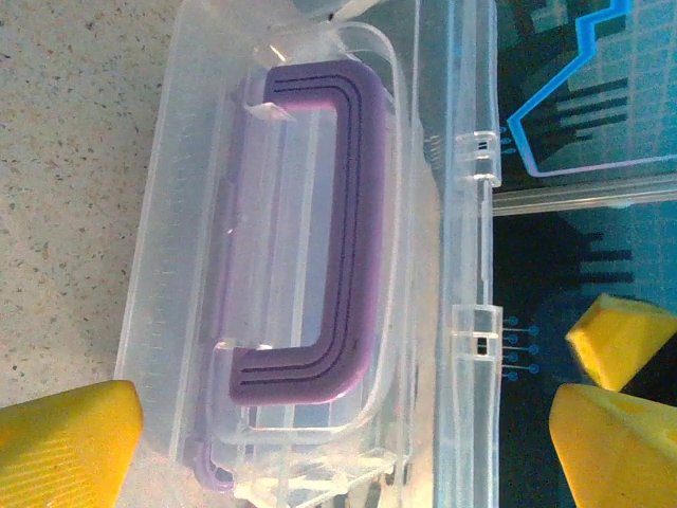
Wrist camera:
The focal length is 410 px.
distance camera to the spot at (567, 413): 9 cm
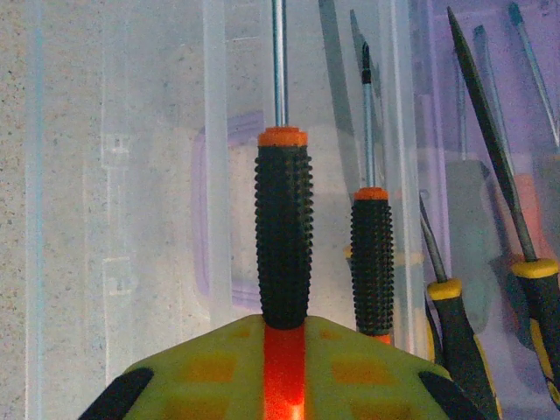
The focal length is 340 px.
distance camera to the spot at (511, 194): 14 cm
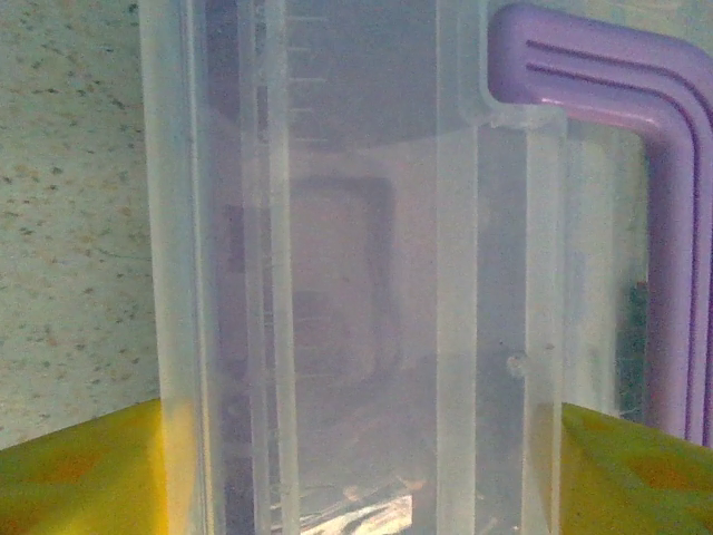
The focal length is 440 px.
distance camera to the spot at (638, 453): 7 cm
